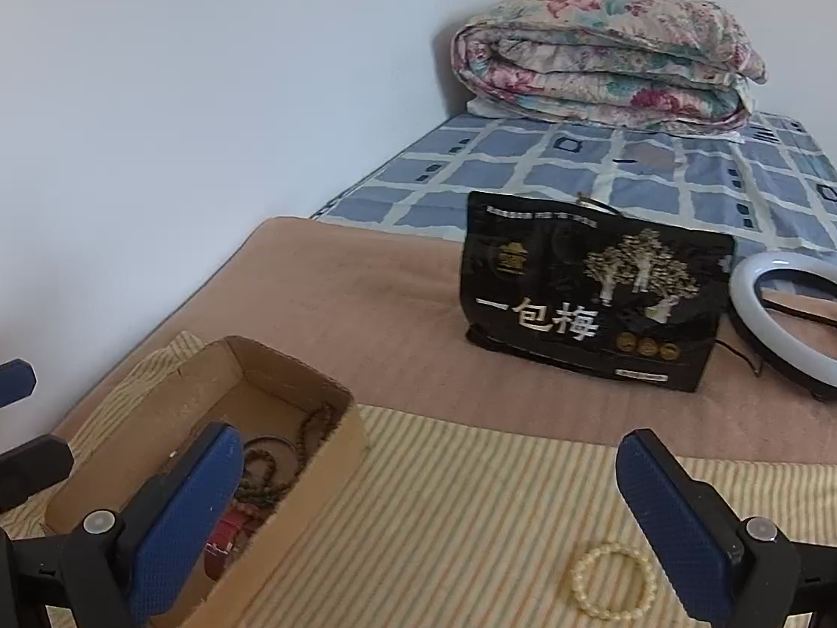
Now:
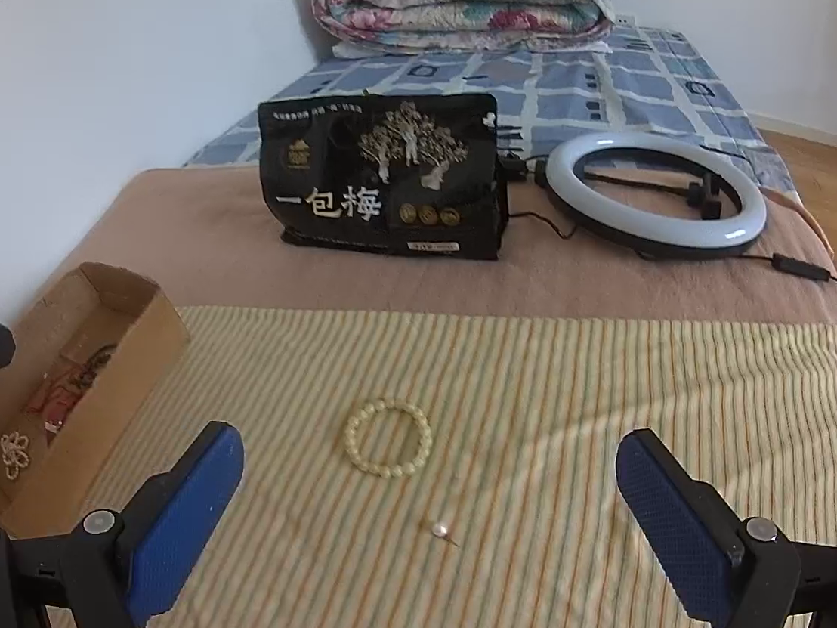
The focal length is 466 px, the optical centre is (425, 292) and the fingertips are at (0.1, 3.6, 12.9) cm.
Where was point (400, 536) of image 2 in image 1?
out of view
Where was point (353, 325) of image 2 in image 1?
[568, 458]
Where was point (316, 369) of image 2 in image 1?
[534, 505]
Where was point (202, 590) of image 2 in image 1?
out of view
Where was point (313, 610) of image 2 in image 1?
out of view
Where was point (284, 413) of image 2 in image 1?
[502, 551]
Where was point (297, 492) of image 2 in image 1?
out of view
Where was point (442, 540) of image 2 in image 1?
out of view
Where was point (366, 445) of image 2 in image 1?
[593, 589]
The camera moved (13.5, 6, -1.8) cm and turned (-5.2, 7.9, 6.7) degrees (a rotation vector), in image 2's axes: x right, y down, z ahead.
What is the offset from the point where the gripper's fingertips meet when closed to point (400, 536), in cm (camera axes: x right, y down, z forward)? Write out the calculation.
Match in image 1: out of view, so can't triangulate
Estimated depth ≈ 24.8 cm
Right of the camera ≈ -1.5 cm
Down from the camera ≈ 14.4 cm
Offset = (right, down, depth) - fingertips = (-1.5, 14.4, 24.8) - (0.1, 3.6, 12.9) = (-1.6, 10.8, 11.9) cm
Would the fingertips close on that exact spot? no
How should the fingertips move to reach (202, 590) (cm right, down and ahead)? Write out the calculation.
Match in image 1: out of view, so can't triangulate
Estimated depth ≈ 22.5 cm
Right of the camera ≈ -14.2 cm
Down from the camera ≈ 18.9 cm
Offset = (right, down, depth) - fingertips = (-14.2, 18.9, 22.5) - (0.1, 3.6, 12.9) = (-14.3, 15.3, 9.6) cm
Would the fingertips close on that exact spot? no
